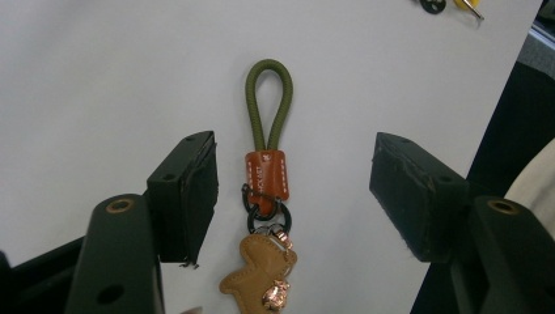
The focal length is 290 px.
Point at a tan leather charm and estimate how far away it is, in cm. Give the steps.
Pixel: (266, 169)
Edges: (264, 150), (270, 213)
Size in pixels = √((270 − 264)² + (213 − 150)²) = 63 px
True size ≈ 4.0 cm
Depth = focal length × true size / size in pixels = 290 × 4.0 / 63 = 18.4 cm
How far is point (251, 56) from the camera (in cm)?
20.6
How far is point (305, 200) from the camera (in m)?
0.191
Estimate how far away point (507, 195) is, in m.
0.289
